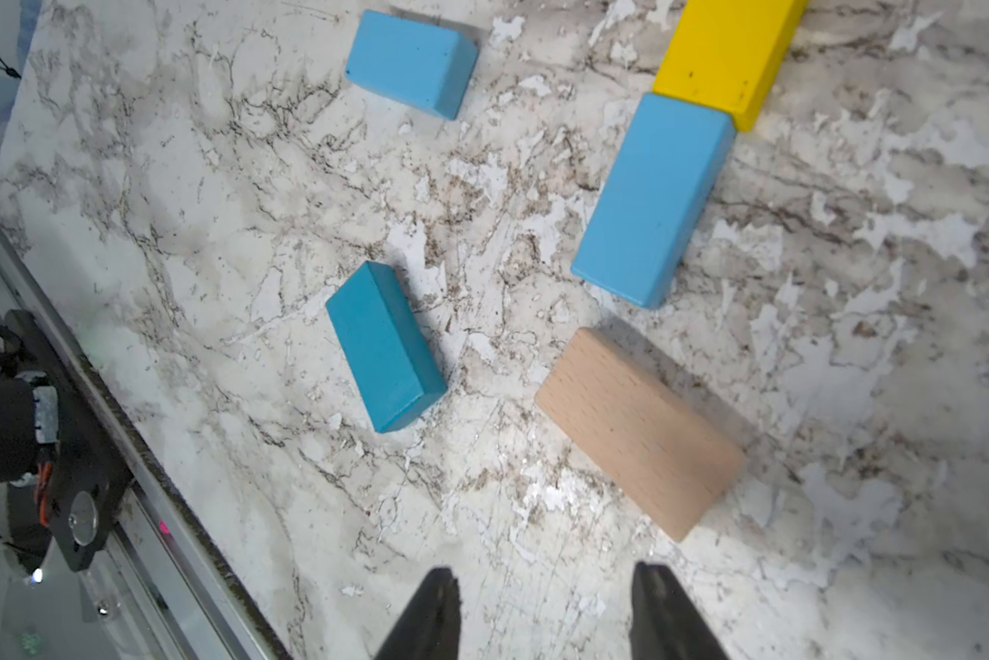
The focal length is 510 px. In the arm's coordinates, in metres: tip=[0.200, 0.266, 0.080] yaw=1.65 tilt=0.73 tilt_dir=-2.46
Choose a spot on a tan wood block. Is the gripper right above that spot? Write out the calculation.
Tan wood block: pixel (632, 425)
Where the gripper would land: (643, 509)
Error right in the picture ≈ 0.001 m
Error up in the picture ≈ 0.026 m
Picture right, in the arm's axes = (cos(yaw), sin(yaw)) = (cos(1.65), sin(1.65)) = (-0.079, 0.997)
Picture up, in the arm's axes = (-sin(yaw), cos(yaw)) = (-0.997, -0.079)
Move = error right × picture right + error up × picture up = 0.001 × (-0.079, 0.997) + 0.026 × (-0.997, -0.079) = (-0.026, -0.001) m
Target = tip + move = (0.200, 0.266) + (-0.026, -0.001) = (0.174, 0.265) m
Distance to move = √((-0.026)² + (-0.001)²) = 0.026 m
Lined up (within 0.02 m)? 0.026 ≥ 0.02, so no
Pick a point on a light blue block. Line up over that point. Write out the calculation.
Light blue block: pixel (677, 137)
Where the gripper would land: (643, 509)
Error right in the picture ≈ 0.017 m
Error up in the picture ≈ 0.106 m
Picture right, in the arm's axes = (cos(yaw), sin(yaw)) = (cos(1.65), sin(1.65)) = (-0.079, 0.997)
Picture up, in the arm's axes = (-sin(yaw), cos(yaw)) = (-0.997, -0.079)
Move = error right × picture right + error up × picture up = 0.017 × (-0.079, 0.997) + 0.106 × (-0.997, -0.079) = (-0.107, 0.009) m
Target = tip + move = (0.200, 0.266) + (-0.107, 0.009) = (0.093, 0.275) m
Distance to move = √((-0.107)² + 0.009²) = 0.107 m
Lined up to begin with (within 0.02 m)? 0.107 ≥ 0.02, so no
